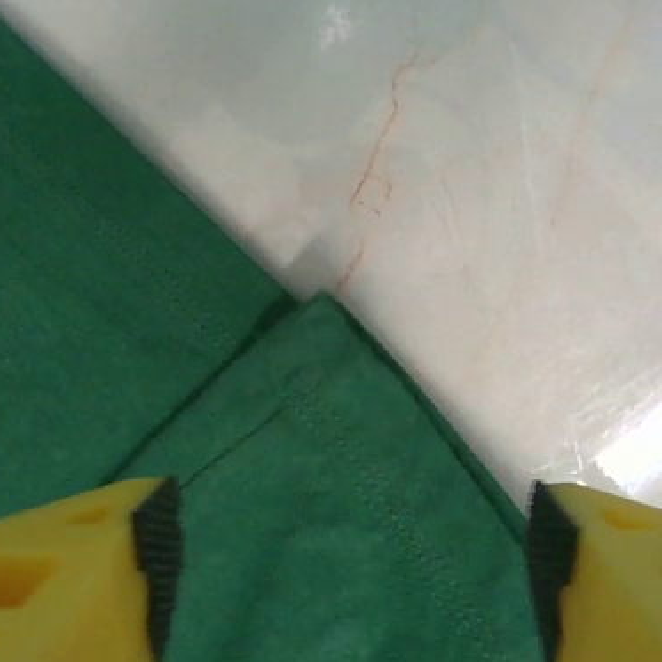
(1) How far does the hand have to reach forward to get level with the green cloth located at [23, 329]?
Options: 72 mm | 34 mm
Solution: 72 mm
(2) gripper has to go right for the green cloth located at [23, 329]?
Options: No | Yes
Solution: No
